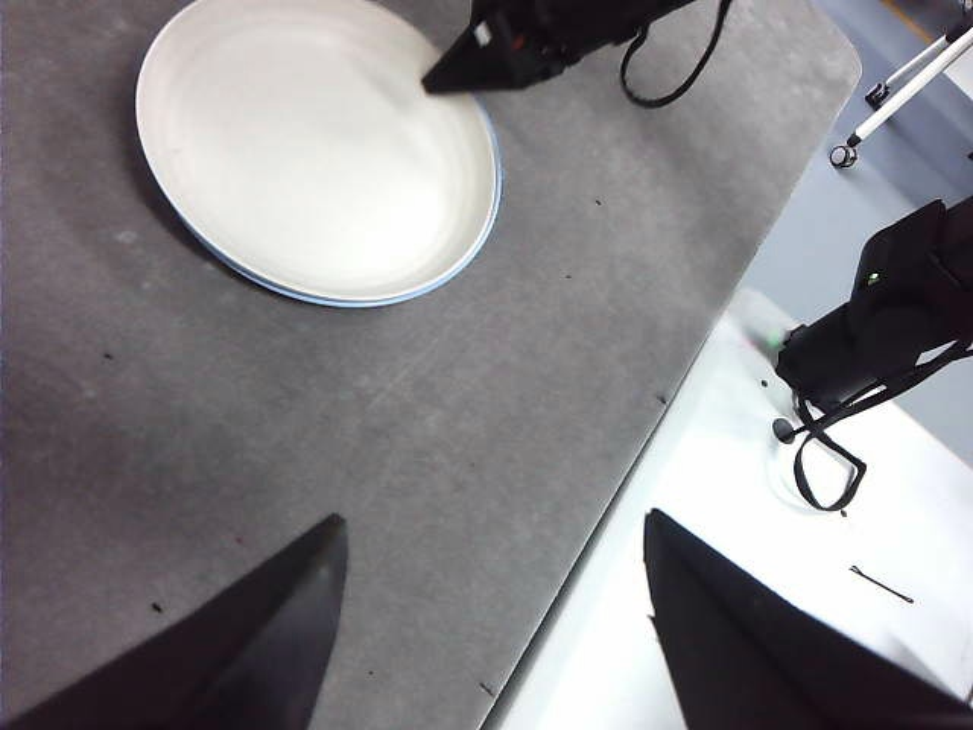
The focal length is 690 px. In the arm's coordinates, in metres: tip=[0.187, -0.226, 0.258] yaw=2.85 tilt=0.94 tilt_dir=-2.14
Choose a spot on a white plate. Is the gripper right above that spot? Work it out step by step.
White plate: at (303, 145)
Spot straight below the gripper: (319, 681)
Error right in the picture ≈ -0.050 m
Error up in the picture ≈ 0.298 m
Picture right, in the arm's axes = (cos(yaw), sin(yaw)) = (cos(2.85), sin(2.85)) = (-0.958, 0.287)
Picture up, in the arm's axes = (-sin(yaw), cos(yaw)) = (-0.287, -0.958)
Move = error right * picture right + error up * picture up = -0.050 * (-0.958, 0.287) + 0.298 * (-0.287, -0.958) = (-0.038, -0.300) m
Goal = tip + move = (0.187, -0.226) + (-0.038, -0.300) = (0.149, -0.526) m
Length of the move = sqrt((-0.038)^2 + (-0.300)^2) = 0.302 m
Lined up (within 0.02 m)? 0.302 >= 0.02, so no
